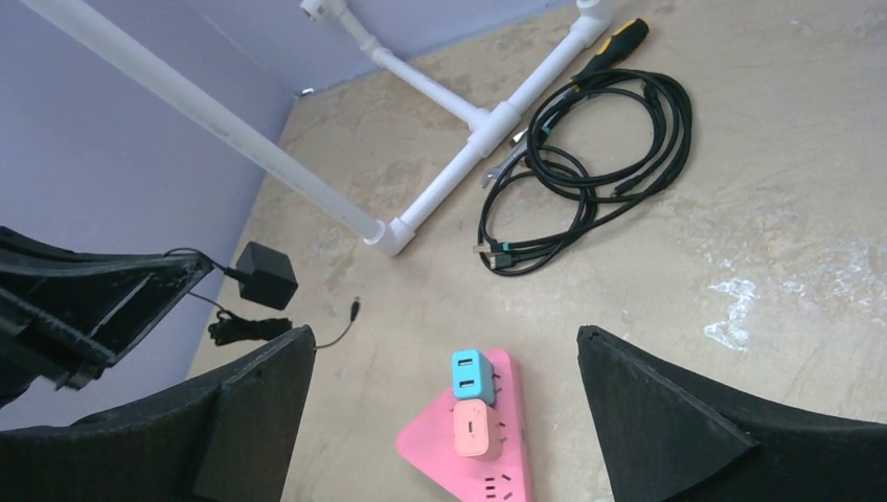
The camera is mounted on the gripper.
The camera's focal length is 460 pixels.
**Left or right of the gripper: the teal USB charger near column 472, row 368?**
The teal USB charger near column 472, row 368 is positioned to the gripper's right.

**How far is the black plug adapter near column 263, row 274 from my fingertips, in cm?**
The separation between the fingertips and the black plug adapter near column 263, row 274 measures 21.4 cm.

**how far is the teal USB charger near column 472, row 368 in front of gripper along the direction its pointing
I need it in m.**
Measured along the approach axis, the fingertips are short of the teal USB charger near column 472, row 368 by 0.107 m.

